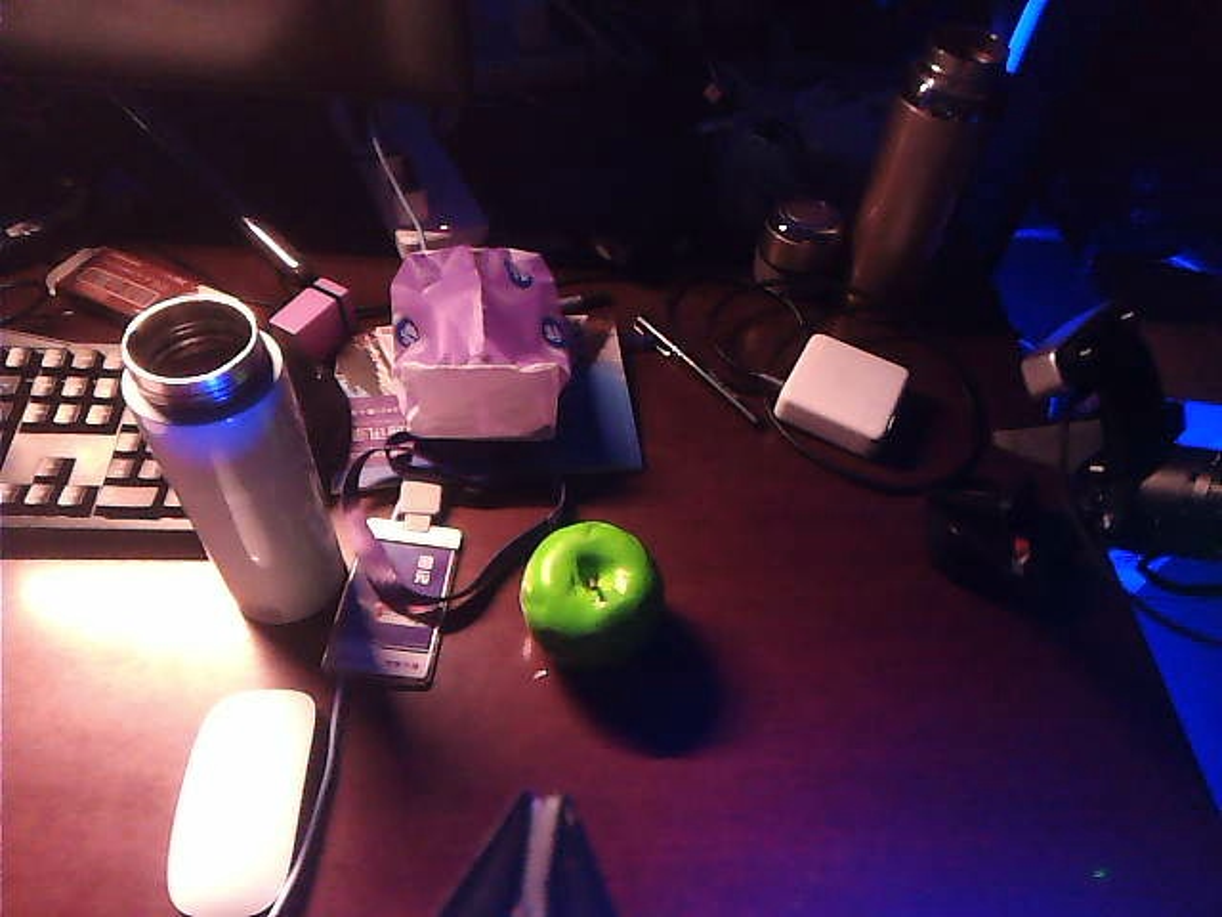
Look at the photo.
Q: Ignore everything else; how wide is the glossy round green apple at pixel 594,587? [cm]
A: 7.6 centimetres
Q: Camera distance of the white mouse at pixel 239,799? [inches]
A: 17.1 inches
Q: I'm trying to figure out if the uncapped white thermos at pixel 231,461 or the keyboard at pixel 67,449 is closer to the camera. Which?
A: the uncapped white thermos
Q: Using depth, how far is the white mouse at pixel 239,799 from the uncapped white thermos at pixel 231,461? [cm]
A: 17.4 centimetres
